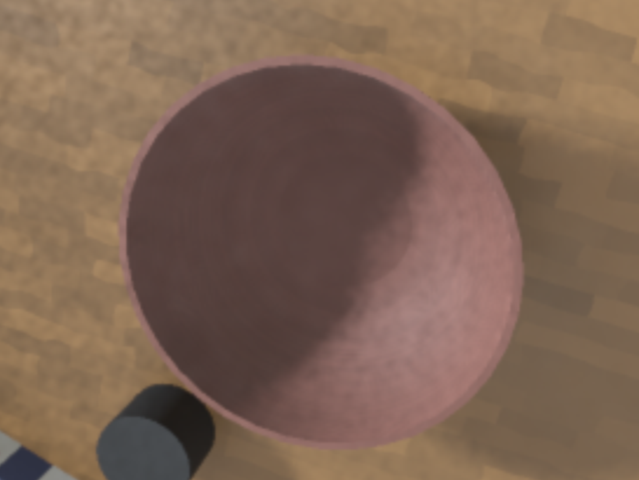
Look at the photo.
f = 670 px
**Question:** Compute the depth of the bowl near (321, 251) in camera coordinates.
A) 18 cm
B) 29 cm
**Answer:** B)

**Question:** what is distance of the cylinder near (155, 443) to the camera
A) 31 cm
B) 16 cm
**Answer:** A)

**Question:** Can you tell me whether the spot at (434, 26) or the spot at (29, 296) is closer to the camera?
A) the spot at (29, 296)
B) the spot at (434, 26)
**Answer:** B)

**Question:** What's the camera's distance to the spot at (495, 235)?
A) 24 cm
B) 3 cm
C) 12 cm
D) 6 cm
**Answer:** A)

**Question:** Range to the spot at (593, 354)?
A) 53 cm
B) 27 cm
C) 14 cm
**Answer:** B)

